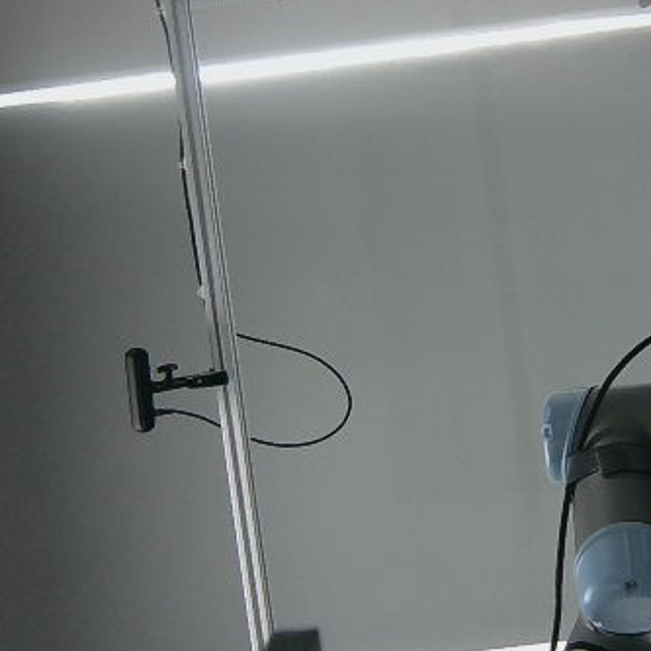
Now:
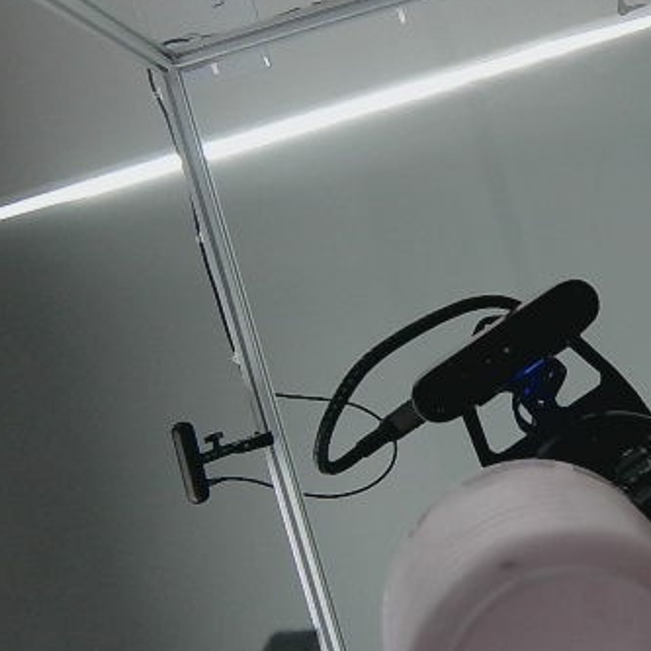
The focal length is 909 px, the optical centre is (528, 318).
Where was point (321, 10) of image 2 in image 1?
out of view
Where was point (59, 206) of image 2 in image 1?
[43, 105]
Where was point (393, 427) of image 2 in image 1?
moved
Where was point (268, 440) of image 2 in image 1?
[222, 380]
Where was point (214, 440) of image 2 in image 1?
[167, 371]
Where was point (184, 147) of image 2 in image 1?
[180, 67]
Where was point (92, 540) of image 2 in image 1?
[29, 449]
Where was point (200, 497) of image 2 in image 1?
[145, 426]
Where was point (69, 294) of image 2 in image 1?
[40, 197]
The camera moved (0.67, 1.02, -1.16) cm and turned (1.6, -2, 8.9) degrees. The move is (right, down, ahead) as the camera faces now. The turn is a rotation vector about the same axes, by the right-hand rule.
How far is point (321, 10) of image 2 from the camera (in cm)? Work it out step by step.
Same point in image 1: out of view, so can't triangulate
Estimated depth ≈ 141.5 cm
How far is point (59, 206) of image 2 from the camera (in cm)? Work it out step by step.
Same point in image 1: (43, 105)
Lens distortion: small
With the camera's turn undone = (43, 105) rotated by (-1.6, 2, -8.9) degrees = (61, 208)
Disparity in x = 61 − 59 = 2 px, too small to triangulate
Estimated depth ≈ 246.3 cm
